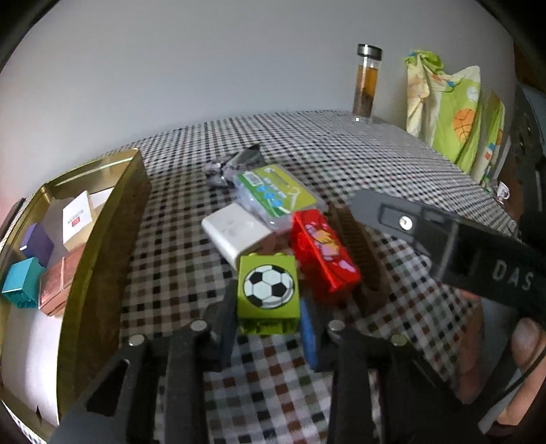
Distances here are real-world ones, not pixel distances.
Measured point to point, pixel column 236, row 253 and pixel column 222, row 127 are 33.1cm apart.
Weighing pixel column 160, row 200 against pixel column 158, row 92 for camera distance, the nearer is pixel column 160, row 200.
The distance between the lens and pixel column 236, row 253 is 13.1cm.
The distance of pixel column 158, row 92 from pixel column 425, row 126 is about 78.5cm.
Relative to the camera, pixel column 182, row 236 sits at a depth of 16.8cm.
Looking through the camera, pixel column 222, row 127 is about 36.7cm away.
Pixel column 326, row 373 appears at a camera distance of 9.6cm.
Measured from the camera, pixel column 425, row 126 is 48.6cm away.
